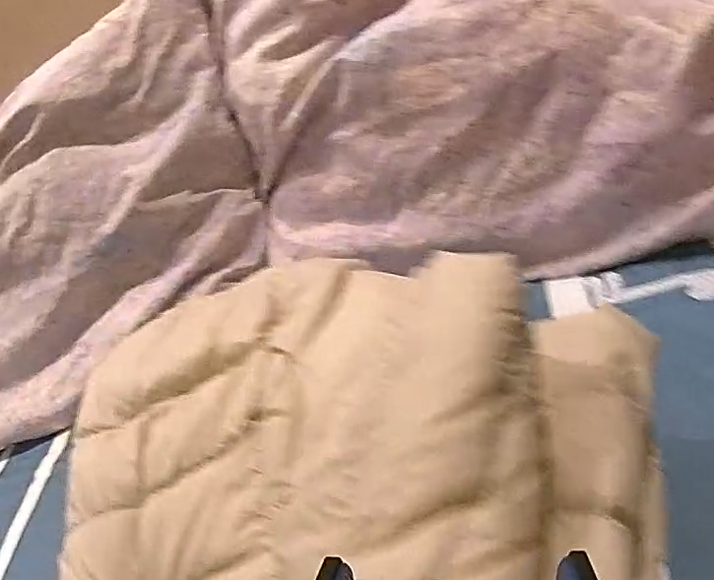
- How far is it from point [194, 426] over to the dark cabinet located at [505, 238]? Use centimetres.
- Not in the image.
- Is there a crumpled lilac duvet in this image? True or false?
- True.
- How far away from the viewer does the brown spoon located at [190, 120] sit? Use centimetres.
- No brown spoon in view.
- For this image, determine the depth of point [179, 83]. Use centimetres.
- 49.9 centimeters.
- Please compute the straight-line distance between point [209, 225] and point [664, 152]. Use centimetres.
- 36.9 centimeters.
